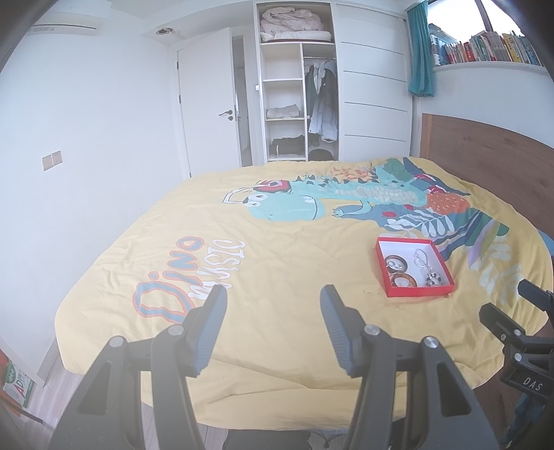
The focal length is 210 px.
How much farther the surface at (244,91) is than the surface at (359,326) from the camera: 1868 millimetres.
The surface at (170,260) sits 603 millimetres from the camera.
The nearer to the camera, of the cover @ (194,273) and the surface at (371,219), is the cover @ (194,273).
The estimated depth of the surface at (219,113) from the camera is 1888 millimetres.
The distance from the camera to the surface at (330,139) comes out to 1699 millimetres.
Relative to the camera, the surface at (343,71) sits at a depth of 1336 millimetres.
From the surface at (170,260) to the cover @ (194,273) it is 121 millimetres.
